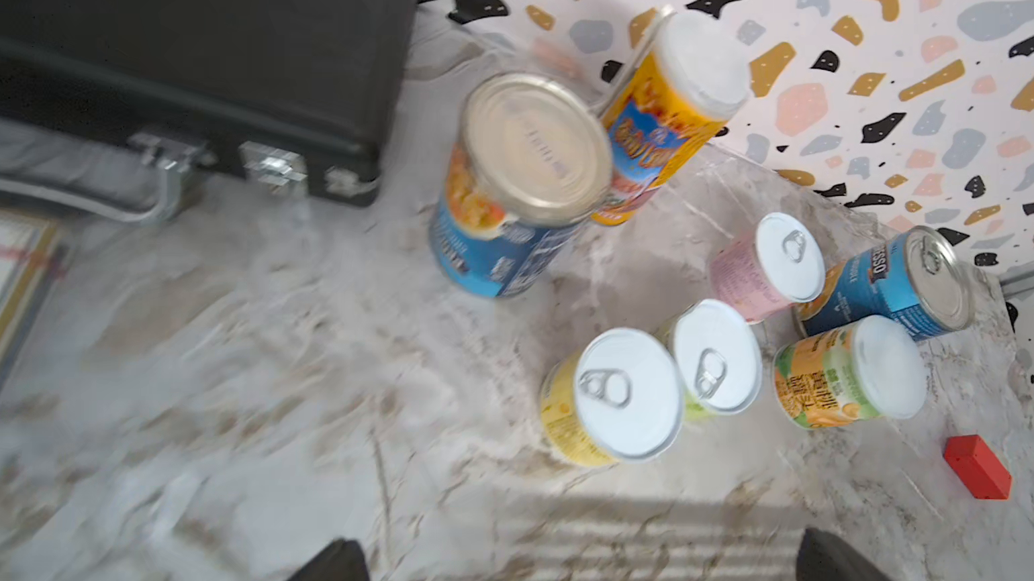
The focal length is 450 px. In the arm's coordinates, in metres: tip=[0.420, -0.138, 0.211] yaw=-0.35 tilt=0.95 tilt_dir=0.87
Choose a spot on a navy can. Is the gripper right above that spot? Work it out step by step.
Navy can: pixel (906, 280)
Spot straight below the gripper: (436, 527)
Error right in the image ≈ 0.318 m
Error up in the image ≈ 0.160 m
Image right, in the arm's axes = (cos(yaw), sin(yaw)) = (cos(-0.35), sin(-0.35)) = (0.939, -0.343)
Image up, in the arm's axes = (-sin(yaw), cos(yaw)) = (0.343, 0.939)
Move = error right × image right + error up × image up = 0.318 × (0.939, -0.343) + 0.160 × (0.343, 0.939) = (0.353, 0.041) m
Goal = tip + move = (0.420, -0.138) + (0.353, 0.041) = (0.773, -0.097) m
Length of the move = √(0.353² + 0.041²) = 0.355 m
Lined up (within 0.02 m)? 0.355 ≥ 0.02, so no
